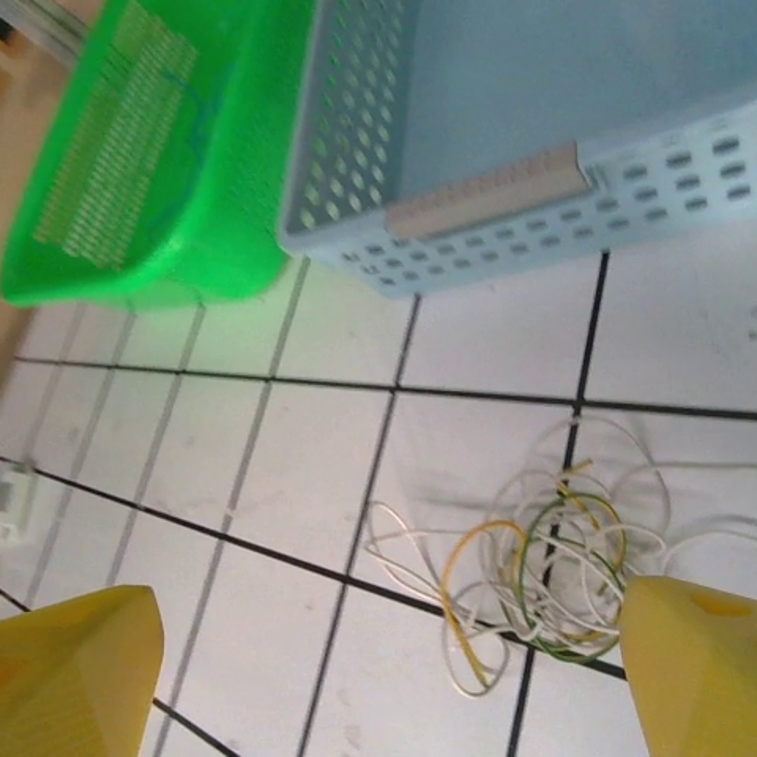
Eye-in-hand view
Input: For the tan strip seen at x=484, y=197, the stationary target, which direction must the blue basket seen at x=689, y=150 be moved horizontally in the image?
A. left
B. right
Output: A.
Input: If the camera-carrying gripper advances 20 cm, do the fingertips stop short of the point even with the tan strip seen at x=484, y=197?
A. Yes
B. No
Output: B.
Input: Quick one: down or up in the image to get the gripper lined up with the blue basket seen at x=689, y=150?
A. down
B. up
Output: B.
